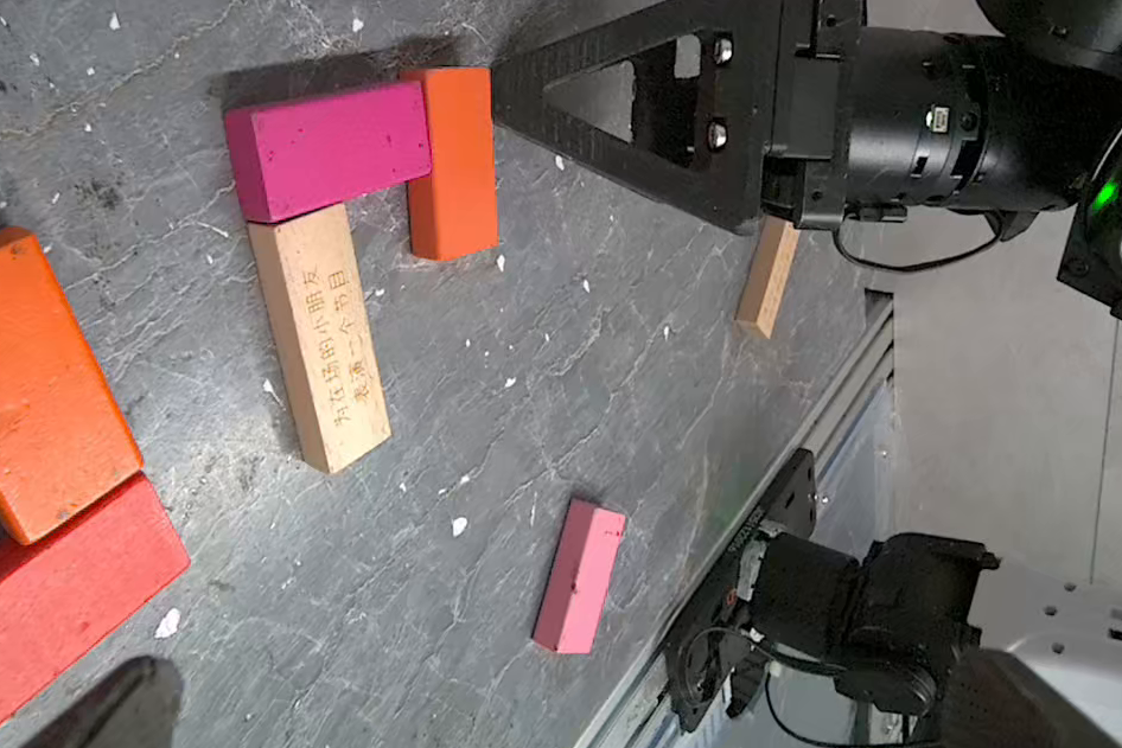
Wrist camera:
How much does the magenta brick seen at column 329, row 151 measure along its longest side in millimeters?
60

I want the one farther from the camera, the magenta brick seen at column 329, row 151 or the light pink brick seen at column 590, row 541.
light pink brick

